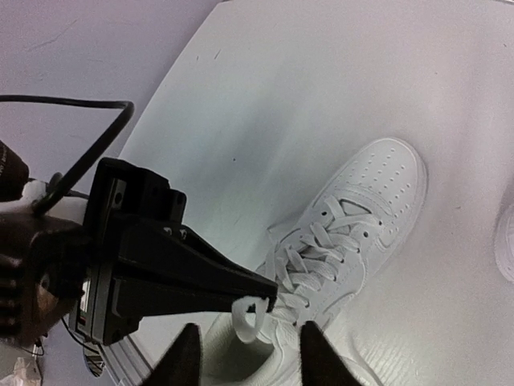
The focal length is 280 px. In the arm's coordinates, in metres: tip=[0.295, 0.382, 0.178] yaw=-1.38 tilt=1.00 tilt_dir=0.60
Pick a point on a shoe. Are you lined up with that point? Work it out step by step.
Shoe: pixel (363, 215)
Where the gripper would land, going straight down: (354, 313)
Gap right in the picture ~ 0.029 m
Gap up in the picture ~ 0.070 m
Picture right, in the arm's axes = (cos(yaw), sin(yaw)) = (cos(-1.38), sin(-1.38)) = (0.190, -0.982)
Picture up, in the arm's axes = (-sin(yaw), cos(yaw)) = (0.982, 0.190)
Move = gap right * picture right + gap up * picture up = 0.029 * (0.190, -0.982) + 0.070 * (0.982, 0.190) = (0.074, -0.015) m
Target = tip + move = (0.295, 0.382) + (0.074, -0.015) = (0.369, 0.367) m
Distance to move = sqrt(0.074**2 + (-0.015)**2) = 0.076 m
Lined up (within 0.02 m)? 0.076 >= 0.02, so no
